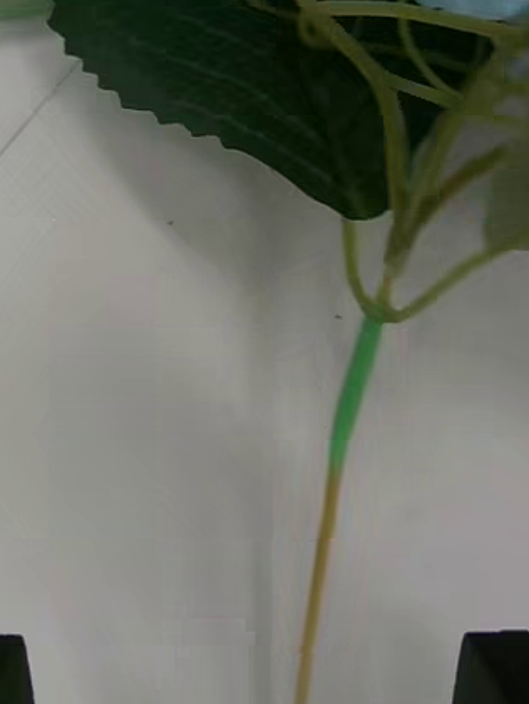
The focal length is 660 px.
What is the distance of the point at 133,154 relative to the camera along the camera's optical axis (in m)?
0.146

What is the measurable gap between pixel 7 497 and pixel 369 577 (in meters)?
0.093

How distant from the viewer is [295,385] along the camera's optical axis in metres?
0.149

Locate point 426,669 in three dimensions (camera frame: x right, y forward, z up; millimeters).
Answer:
(37, 156, -73)

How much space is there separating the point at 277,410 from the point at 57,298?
59mm

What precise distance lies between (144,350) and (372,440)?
0.056m

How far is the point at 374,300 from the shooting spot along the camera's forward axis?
0.142 m

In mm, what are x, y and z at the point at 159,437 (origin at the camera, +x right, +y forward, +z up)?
(-25, 158, -20)

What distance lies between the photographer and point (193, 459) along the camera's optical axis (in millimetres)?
157

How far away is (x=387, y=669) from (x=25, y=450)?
0.103m

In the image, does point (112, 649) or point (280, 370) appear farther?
point (112, 649)

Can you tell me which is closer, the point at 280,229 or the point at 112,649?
the point at 280,229

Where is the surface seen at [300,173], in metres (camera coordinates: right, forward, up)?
(0.006, 0.111, 0.030)

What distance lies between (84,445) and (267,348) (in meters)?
0.053

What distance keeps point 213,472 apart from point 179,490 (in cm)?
1.0

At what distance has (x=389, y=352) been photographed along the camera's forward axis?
14.4 centimetres

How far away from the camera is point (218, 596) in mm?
163

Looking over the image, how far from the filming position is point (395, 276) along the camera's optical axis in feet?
0.449

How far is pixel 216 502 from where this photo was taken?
15.8 cm

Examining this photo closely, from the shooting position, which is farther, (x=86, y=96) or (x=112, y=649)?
(x=112, y=649)

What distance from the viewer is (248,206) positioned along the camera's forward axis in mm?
144
